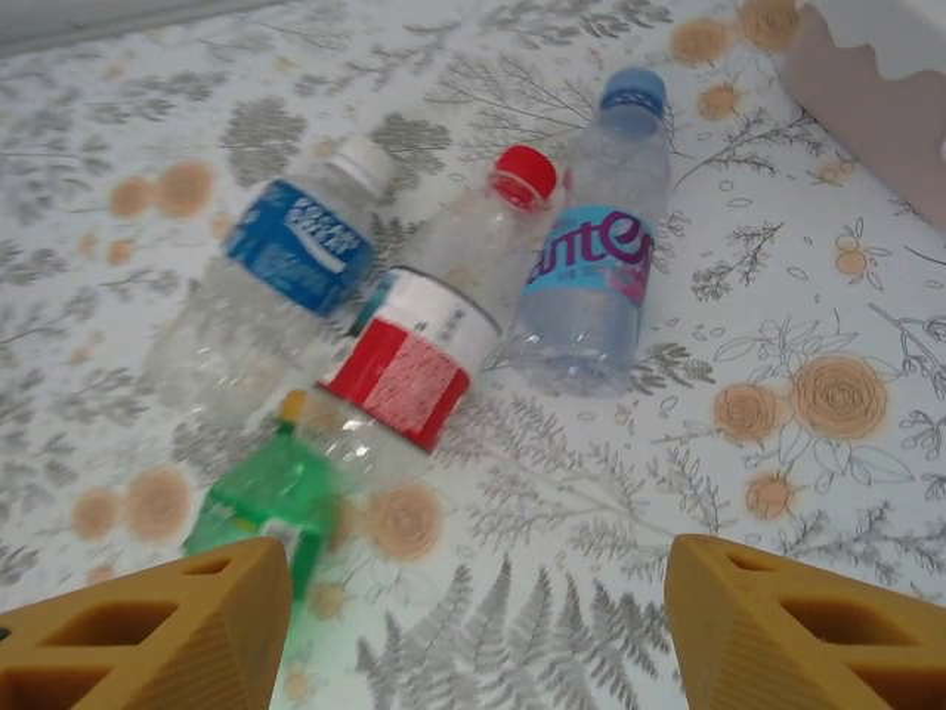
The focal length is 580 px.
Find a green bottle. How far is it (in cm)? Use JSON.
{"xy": [277, 494], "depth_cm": 26.3}
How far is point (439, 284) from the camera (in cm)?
25.1
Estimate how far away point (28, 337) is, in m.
0.372
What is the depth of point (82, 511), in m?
0.338
